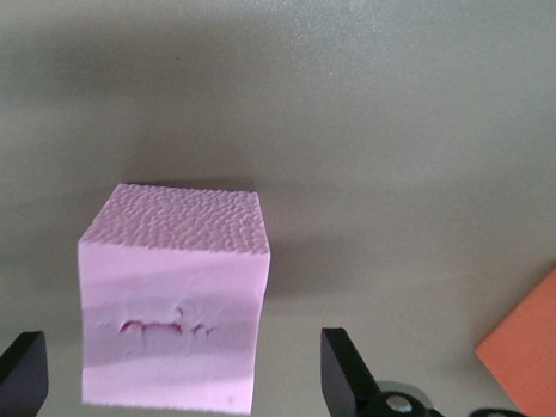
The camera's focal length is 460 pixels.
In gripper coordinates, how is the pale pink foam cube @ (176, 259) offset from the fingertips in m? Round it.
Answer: 0.00 m to the left, then 0.03 m up, then 0.02 m back
